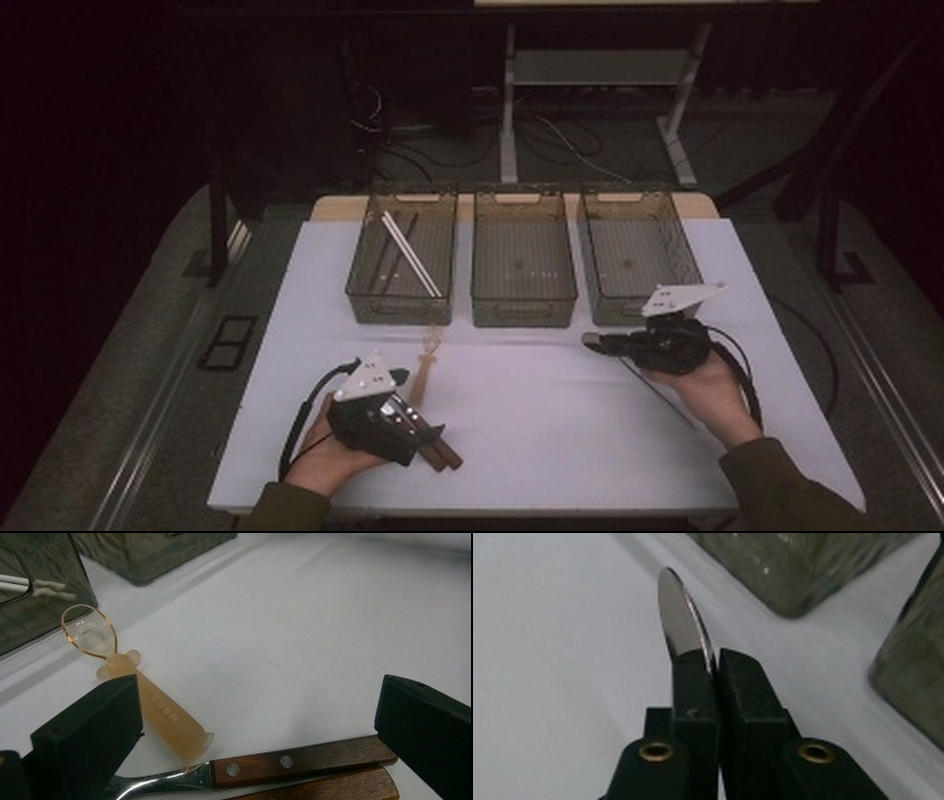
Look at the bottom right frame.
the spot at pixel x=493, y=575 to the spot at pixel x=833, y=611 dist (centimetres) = 17
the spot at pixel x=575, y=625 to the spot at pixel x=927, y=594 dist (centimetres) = 14
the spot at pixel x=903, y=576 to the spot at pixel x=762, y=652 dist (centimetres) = 8
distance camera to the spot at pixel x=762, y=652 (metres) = 0.19
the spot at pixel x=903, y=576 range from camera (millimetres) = 208
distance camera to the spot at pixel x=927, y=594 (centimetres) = 13
